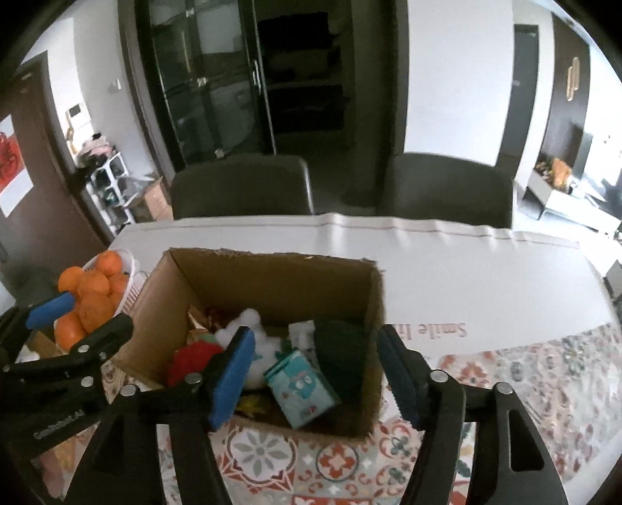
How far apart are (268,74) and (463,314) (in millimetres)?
1413

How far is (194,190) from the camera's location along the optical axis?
0.514m

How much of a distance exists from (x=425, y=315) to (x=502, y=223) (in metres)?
0.389

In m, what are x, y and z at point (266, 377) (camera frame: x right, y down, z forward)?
(-0.047, 0.109, 0.217)

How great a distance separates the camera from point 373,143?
4.277ft

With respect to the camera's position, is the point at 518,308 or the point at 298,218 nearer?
the point at 518,308

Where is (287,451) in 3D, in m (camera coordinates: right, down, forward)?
(-0.032, 0.218, 0.221)

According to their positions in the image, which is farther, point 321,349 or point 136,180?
point 136,180

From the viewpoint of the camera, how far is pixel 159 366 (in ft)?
0.713

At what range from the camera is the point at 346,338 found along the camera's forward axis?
0.255m

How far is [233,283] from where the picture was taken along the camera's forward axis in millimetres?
260

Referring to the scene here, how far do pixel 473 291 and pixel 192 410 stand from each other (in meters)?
0.423

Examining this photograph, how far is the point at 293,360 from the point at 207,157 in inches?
61.44

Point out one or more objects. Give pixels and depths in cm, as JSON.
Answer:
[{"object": "red plush toy", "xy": [187, 359], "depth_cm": 20.0}, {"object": "dark green cloth", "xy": [342, 354], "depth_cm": 24.9}, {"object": "white table", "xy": [467, 272], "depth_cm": 37.2}, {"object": "teal tissue pack", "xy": [301, 385], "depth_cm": 20.6}, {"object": "open cardboard box", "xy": [272, 272], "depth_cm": 23.4}]

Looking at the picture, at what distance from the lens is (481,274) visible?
0.365 meters

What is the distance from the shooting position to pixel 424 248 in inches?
16.42

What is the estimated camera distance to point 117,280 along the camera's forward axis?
0.348 m

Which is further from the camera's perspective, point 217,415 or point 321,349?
point 321,349
